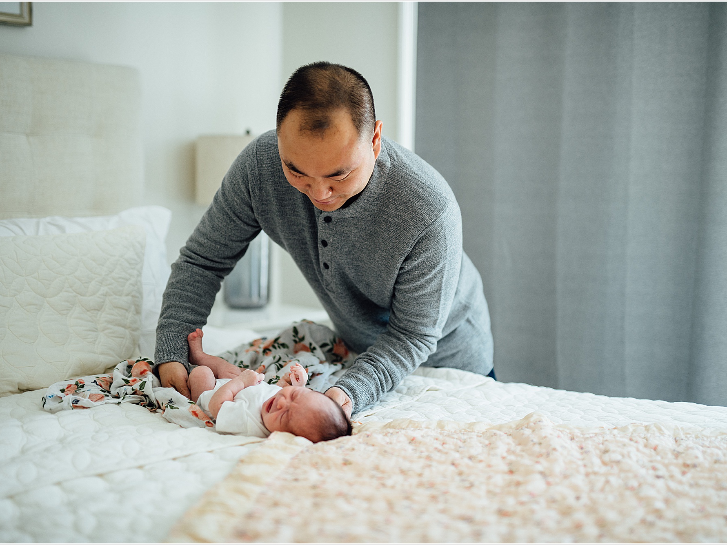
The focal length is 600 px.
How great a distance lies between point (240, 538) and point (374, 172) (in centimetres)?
76

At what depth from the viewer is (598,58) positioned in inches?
88.1

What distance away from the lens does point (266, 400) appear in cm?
112

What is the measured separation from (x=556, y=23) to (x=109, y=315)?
6.40 ft

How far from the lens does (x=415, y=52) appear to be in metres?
2.76

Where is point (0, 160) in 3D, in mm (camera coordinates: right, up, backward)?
(-1057, 325, -1762)

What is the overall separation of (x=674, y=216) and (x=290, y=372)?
1.57 metres

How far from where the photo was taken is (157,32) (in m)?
2.19

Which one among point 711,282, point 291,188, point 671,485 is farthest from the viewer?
point 711,282

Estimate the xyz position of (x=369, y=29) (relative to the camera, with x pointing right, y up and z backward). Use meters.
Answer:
(0.03, 1.12, -2.75)

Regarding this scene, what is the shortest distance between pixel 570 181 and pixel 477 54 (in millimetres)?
689

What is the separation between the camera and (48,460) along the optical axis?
94 centimetres

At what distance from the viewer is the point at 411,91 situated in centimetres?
280

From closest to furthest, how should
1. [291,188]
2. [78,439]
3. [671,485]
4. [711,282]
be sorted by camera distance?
1. [671,485]
2. [78,439]
3. [291,188]
4. [711,282]

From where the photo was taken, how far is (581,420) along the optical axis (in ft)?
3.78

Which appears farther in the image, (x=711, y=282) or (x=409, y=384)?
(x=711, y=282)

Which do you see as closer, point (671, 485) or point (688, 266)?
point (671, 485)

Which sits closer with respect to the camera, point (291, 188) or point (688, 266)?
point (291, 188)

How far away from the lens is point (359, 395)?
47.0 inches

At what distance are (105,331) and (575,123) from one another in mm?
1821

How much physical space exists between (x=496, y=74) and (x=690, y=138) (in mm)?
802

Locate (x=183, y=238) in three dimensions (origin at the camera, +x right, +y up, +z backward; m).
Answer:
(-0.70, 0.13, -2.36)

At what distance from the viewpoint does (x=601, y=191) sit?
7.41 ft
